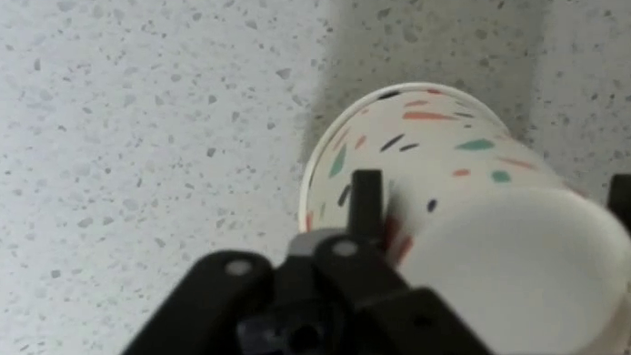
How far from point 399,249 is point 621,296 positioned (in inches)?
2.03

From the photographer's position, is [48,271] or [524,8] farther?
[48,271]

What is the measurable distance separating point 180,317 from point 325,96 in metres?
0.16

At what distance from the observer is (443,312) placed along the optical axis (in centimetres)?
9.7

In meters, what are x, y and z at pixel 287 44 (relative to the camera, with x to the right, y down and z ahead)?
(-0.010, -0.049, 0.246)

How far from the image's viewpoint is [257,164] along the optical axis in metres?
0.26

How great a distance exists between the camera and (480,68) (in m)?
0.25

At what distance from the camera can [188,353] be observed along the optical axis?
0.320 ft

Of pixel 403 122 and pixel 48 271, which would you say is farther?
pixel 48 271

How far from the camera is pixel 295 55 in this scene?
9.73 inches

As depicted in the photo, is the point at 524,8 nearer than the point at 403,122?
No

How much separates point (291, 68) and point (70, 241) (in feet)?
0.35

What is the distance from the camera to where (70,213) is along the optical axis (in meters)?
0.26

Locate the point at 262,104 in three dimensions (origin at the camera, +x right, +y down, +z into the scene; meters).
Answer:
(-0.020, -0.028, 0.251)

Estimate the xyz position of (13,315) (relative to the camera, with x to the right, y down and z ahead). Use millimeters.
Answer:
(-114, 52, 269)

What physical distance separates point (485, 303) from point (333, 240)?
4.4 centimetres

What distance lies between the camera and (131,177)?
0.26 meters

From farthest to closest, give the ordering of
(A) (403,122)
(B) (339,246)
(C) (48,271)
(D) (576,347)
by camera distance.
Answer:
(C) (48,271) > (A) (403,122) > (D) (576,347) > (B) (339,246)

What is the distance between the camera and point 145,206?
260mm

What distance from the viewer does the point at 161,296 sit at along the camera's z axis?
269 mm

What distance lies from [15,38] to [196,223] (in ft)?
0.30

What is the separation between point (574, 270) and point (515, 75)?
12.2cm

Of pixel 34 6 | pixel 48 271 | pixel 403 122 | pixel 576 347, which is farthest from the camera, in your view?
pixel 48 271
